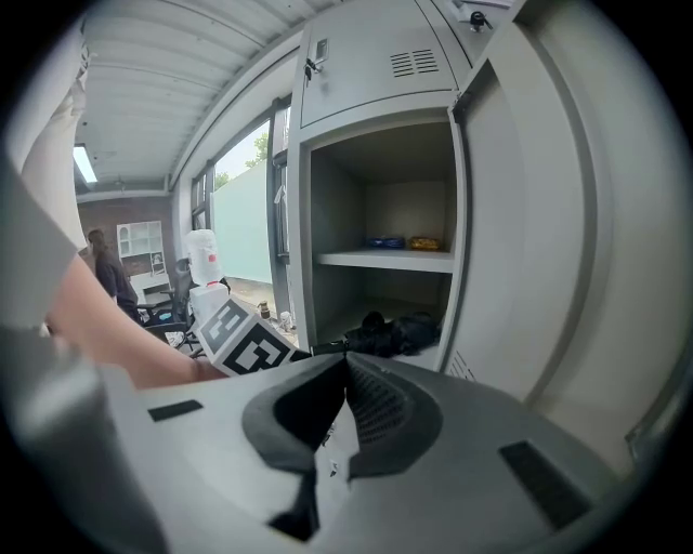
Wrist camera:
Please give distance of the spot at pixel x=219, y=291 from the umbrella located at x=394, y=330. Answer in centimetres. Around 139.6 centimetres.
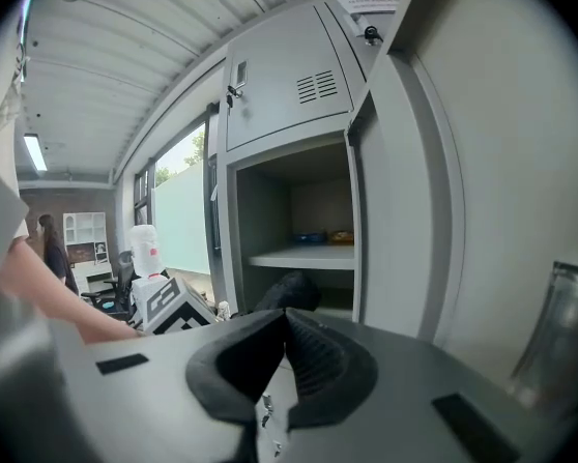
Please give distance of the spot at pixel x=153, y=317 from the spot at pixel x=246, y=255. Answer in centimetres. Around 23.6 centimetres.
